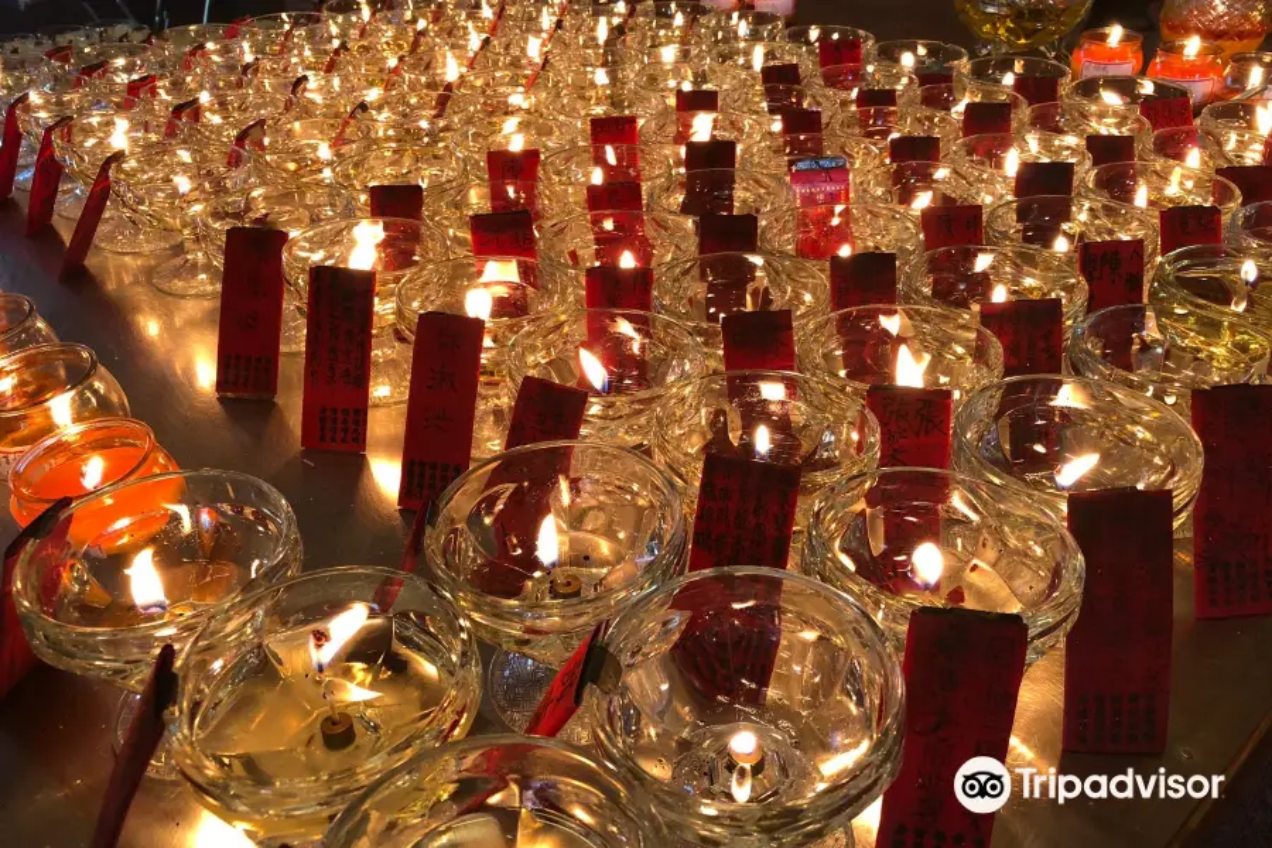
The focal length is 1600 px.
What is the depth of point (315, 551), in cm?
63.6
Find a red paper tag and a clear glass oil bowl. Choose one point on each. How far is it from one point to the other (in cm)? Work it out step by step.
Red paper tag: at (1120, 623), depth ≈ 53.8 cm
Clear glass oil bowl: at (946, 550), depth ≈ 58.2 cm
Gap in the image plane ≈ 5.4 cm
Depth gap = 58.2 - 53.8 = 4.4 cm
Distance = sqrt(gap in the image plane^2 + depth gap^2) = sqrt(5.4^2 + 4.4^2) = 7.0 cm
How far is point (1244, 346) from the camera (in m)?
0.688
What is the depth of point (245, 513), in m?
0.586
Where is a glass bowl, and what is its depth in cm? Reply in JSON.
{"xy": [550, 554], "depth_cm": 59.4}
